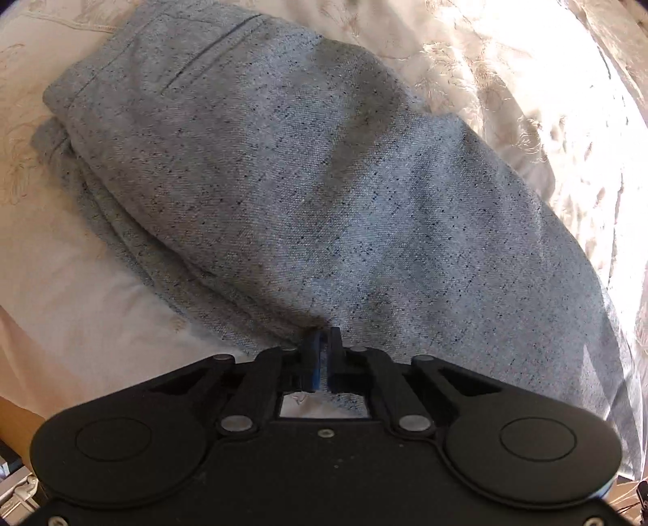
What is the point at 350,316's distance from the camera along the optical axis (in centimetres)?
13.5

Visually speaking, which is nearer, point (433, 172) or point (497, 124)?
point (433, 172)

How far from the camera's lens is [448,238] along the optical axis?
0.15 m

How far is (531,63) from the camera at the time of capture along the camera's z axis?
0.21 m

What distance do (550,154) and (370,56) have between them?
0.582ft

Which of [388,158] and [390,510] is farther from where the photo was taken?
[388,158]

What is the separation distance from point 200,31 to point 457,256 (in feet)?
0.64

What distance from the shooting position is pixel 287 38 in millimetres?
131

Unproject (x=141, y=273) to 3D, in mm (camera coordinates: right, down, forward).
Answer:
(-90, 4, 126)

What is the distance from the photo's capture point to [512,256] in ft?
0.50

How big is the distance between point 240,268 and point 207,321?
0.03 meters

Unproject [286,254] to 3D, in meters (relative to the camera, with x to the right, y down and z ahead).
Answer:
(-0.017, -0.004, 0.126)

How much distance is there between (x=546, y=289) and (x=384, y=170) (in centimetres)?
12.9

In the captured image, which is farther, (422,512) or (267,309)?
(267,309)

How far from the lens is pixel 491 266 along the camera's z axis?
0.497 feet

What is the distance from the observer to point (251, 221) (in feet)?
0.40

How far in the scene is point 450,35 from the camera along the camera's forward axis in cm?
17.7
